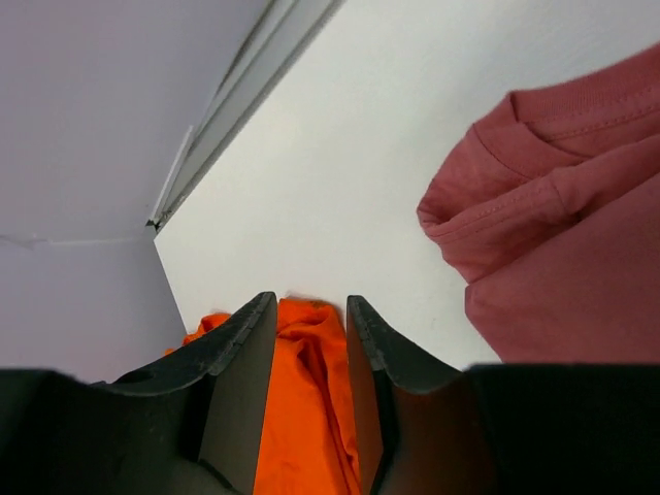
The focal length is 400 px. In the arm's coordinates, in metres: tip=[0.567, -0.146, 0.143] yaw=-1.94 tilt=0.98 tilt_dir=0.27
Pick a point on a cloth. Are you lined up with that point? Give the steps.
Cloth: pixel (539, 206)
Where the gripper would land if it went straight down: (444, 261)
Gap right in the picture ≈ 0.055 m
Gap up in the picture ≈ 0.034 m
Picture right, in the arm's axes = (cos(yaw), sin(yaw)) = (cos(-1.94), sin(-1.94)) = (-0.361, -0.933)
Picture up, in the arm's axes = (-sin(yaw), cos(yaw)) = (0.933, -0.361)
Move = gap right × picture right + gap up × picture up = 0.055 × (-0.361, -0.933) + 0.034 × (0.933, -0.361) = (0.012, -0.064) m
Goal = tip + move = (0.567, -0.146) + (0.012, -0.064) = (0.579, -0.210) m
Length of the move = √(0.012² + (-0.064)²) = 0.065 m
Lined up (within 0.02 m)? 0.065 ≥ 0.02, so no
